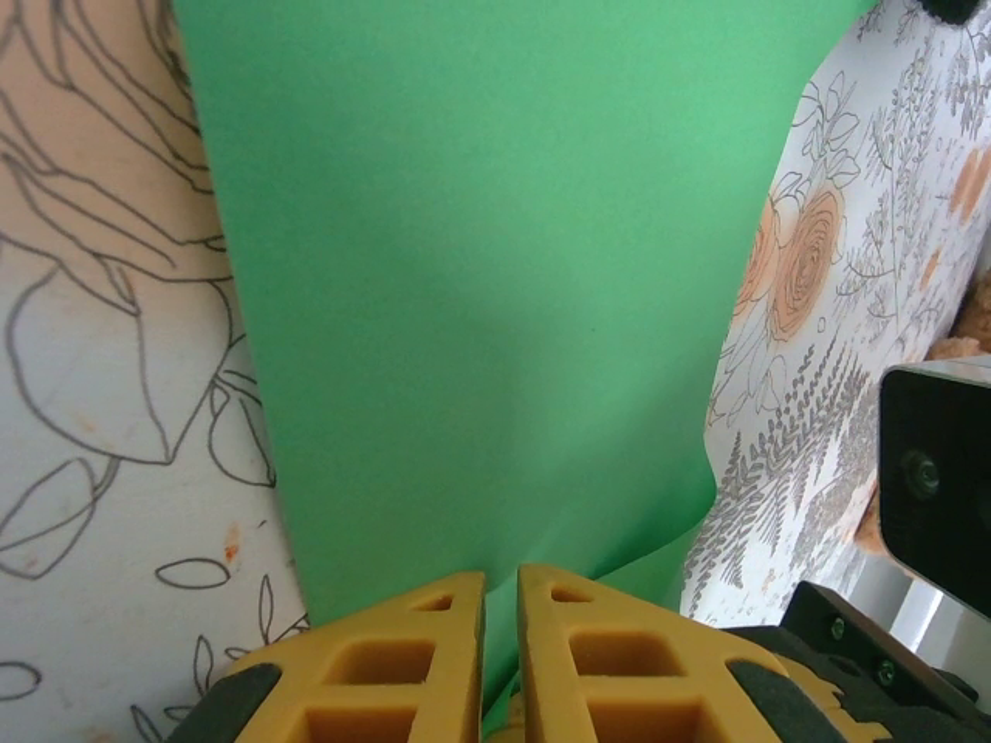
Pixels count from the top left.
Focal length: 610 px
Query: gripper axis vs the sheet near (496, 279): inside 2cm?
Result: no
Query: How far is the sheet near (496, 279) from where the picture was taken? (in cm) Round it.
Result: ~7cm
